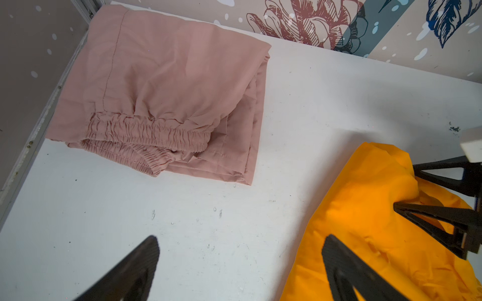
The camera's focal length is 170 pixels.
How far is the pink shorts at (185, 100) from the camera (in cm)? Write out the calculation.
Physical size ≈ 31.8 cm
Opposite edges: (68, 76), (262, 116)
Apparent size = √((262 − 68)² + (116 − 76)²) = 198 px
Depth = focal length × physical size ÷ apparent size = 170 × 31.8 ÷ 198 = 27.3 cm
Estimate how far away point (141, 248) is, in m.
0.081
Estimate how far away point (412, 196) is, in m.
0.253
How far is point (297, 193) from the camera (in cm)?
28.8
